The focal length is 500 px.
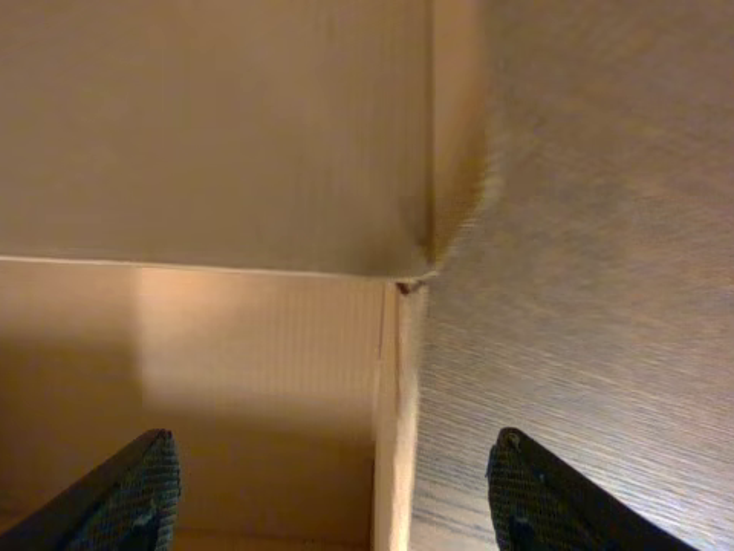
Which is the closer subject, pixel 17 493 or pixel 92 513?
pixel 92 513

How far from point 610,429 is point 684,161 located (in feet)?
0.376

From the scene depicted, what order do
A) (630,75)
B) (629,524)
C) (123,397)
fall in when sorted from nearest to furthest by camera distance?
(629,524) → (630,75) → (123,397)

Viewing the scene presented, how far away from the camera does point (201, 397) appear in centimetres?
22.1

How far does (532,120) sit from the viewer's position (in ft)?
0.668

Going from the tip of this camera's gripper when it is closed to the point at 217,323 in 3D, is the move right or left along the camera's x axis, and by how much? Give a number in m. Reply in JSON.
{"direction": "left", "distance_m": 0.060}

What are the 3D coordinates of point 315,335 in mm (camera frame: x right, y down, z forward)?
(-23, 26, 216)

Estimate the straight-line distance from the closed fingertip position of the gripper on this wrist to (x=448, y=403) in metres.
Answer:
0.132

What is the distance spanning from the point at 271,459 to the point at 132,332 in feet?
0.280

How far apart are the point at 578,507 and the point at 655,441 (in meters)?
0.185

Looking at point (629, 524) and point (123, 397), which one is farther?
point (123, 397)

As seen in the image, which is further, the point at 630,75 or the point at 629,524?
the point at 630,75

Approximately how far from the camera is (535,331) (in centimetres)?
21.4

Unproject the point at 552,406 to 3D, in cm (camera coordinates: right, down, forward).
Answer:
(8.0, 5.6, 21.7)

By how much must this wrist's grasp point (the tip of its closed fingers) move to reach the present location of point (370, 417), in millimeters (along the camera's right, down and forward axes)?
(8, 28, 125)

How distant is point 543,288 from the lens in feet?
0.694

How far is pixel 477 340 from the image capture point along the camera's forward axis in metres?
0.215

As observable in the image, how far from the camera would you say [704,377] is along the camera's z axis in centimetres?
21.4

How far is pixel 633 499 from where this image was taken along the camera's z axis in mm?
221

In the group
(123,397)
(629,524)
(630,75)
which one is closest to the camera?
(629,524)

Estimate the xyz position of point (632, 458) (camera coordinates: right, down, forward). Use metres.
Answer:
(0.114, 0.079, 0.219)

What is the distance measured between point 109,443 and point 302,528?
9.8 centimetres

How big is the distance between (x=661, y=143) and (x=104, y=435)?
272 mm

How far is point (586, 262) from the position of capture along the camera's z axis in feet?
0.688

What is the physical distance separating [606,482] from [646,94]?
163 mm

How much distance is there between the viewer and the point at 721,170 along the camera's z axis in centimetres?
20.4

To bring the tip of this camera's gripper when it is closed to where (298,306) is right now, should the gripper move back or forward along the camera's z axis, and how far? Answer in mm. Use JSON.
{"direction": "forward", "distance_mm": 120}
